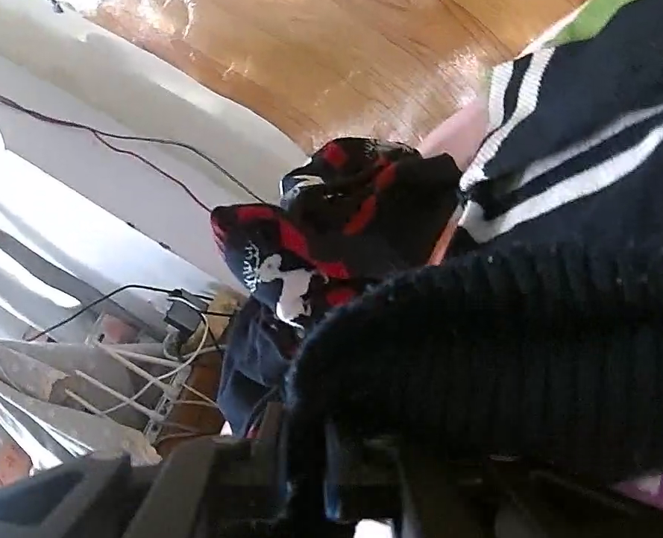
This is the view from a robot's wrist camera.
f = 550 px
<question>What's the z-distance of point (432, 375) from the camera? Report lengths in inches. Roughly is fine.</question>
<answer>4 in</answer>
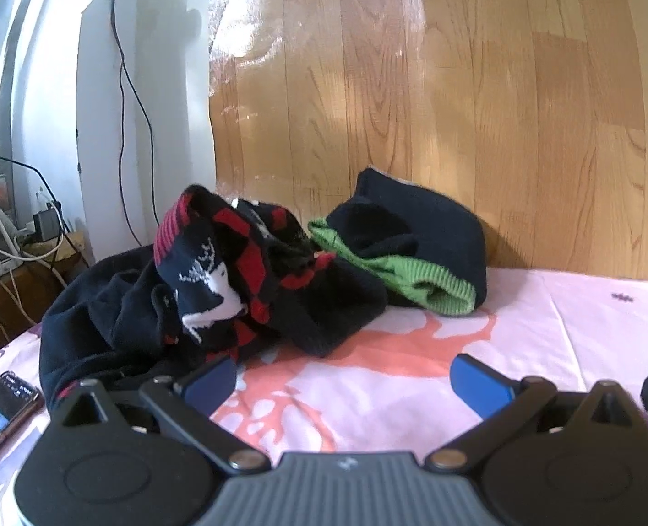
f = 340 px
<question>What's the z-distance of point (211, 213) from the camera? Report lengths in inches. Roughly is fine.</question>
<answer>8 in</answer>
